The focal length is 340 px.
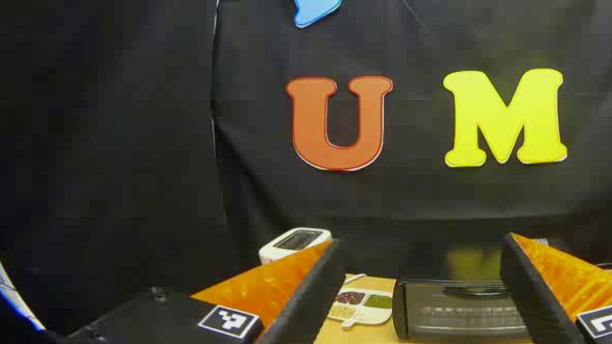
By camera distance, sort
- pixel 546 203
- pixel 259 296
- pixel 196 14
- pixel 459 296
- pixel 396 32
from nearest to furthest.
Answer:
pixel 259 296 → pixel 459 296 → pixel 546 203 → pixel 396 32 → pixel 196 14

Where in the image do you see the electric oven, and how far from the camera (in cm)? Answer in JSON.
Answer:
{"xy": [459, 311], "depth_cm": 49.6}

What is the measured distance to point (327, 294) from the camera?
0.131m

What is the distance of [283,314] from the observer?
0.097 metres

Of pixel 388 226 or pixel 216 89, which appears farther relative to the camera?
pixel 216 89

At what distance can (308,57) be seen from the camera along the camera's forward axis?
2.970 ft

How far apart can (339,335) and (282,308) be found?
632mm

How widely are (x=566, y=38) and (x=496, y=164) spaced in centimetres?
43.6

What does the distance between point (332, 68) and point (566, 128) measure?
2.180ft

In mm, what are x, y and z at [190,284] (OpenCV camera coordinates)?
(-396, 412, 967)

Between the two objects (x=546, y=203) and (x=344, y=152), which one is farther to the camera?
(x=344, y=152)

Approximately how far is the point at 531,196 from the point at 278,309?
0.820m

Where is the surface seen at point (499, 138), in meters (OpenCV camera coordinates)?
(0.476, -0.082, 0.720)

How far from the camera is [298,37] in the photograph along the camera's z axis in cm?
90.4

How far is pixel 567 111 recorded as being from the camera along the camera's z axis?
2.048 ft

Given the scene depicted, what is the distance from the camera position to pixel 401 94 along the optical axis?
0.815 meters

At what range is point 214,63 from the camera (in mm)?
1015

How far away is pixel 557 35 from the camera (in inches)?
23.67
